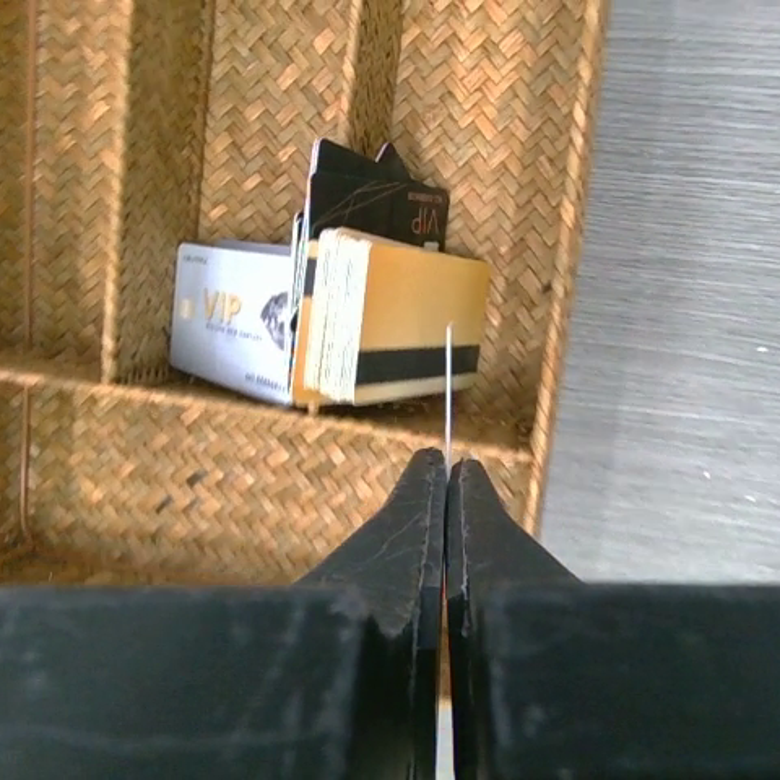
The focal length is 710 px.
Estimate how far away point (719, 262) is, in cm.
29.2
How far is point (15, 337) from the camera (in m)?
0.323
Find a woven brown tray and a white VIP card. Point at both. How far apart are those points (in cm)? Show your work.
Woven brown tray: pixel (125, 114), depth ≈ 26.9 cm
White VIP card: pixel (236, 277), depth ≈ 27.9 cm
Gap in the image plane ≈ 7.3 cm
Depth gap = 27.9 - 26.9 = 1.0 cm
Total distance = √(gap in the image plane² + depth gap²) = √(7.3² + 1.0²) = 7.4 cm
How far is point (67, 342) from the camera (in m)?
0.332
